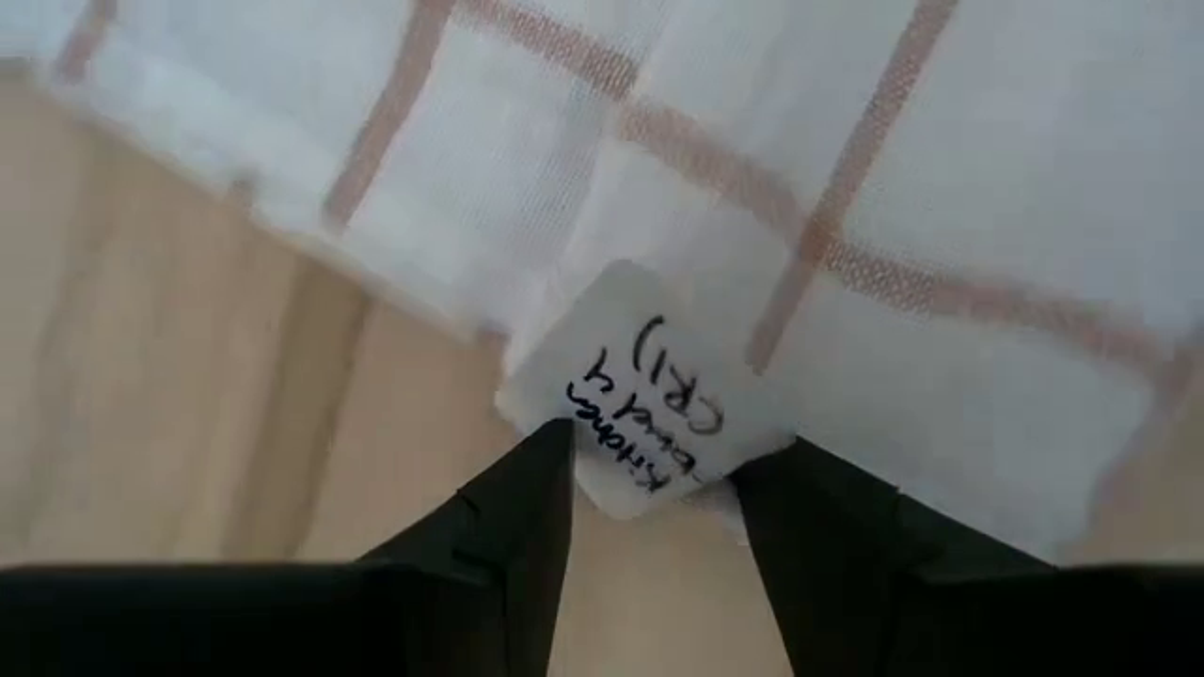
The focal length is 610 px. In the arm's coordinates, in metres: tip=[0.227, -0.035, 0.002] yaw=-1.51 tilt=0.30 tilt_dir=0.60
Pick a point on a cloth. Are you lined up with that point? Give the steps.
Cloth: at (892, 175)
Spot straight below the gripper: (663, 450)
Error right in the image ≈ 0.040 m
Error up in the image ≈ 0.049 m
Image right, in the arm's axes = (cos(yaw), sin(yaw)) = (cos(-1.51), sin(-1.51)) = (0.061, -0.998)
Image up, in the arm's axes = (-sin(yaw), cos(yaw)) = (0.998, 0.061)
Move = error right × image right + error up × image up = 0.040 × (0.061, -0.998) + 0.049 × (0.998, 0.061) = (0.051, -0.037) m
Target = tip + move = (0.227, -0.035) + (0.051, -0.037) = (0.278, -0.072) m
Distance to move = √(0.051² + (-0.037)²) = 0.063 m
Lined up (within 0.02 m)? 0.063 ≥ 0.02, so no
